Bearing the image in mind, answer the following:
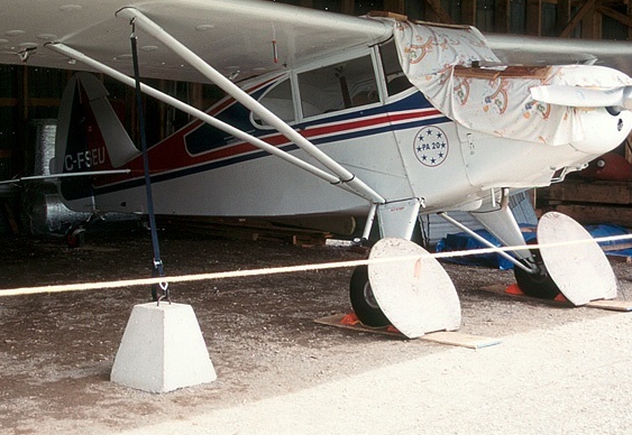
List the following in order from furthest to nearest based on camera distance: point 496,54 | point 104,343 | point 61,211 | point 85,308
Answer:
point 61,211, point 496,54, point 85,308, point 104,343

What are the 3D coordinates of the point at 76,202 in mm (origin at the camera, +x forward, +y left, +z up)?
(12716, 3317, 208)

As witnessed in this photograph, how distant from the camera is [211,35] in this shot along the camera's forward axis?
7296 mm

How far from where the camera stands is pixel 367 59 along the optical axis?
26.1ft

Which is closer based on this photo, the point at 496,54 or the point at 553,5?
the point at 496,54

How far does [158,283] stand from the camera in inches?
214

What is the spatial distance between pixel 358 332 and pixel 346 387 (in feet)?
5.50

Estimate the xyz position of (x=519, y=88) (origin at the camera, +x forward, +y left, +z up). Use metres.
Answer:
(7.05, -1.49, 0.96)

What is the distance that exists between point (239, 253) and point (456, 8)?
509 cm

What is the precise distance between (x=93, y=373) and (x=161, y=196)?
5.01 m

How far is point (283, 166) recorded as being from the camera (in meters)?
9.12

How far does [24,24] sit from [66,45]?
2.23ft

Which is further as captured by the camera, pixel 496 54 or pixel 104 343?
pixel 496 54

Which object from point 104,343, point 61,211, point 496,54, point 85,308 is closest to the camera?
point 104,343

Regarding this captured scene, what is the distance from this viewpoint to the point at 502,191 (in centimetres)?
797

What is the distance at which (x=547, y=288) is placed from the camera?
852cm

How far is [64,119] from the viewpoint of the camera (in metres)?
13.1

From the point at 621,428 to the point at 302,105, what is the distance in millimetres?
4588

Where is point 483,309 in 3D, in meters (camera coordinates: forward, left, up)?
(8.23, -1.43, -0.79)

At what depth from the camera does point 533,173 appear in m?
7.47

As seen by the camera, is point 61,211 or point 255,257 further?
point 61,211

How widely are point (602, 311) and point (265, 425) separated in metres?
4.35

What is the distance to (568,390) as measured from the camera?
5542mm
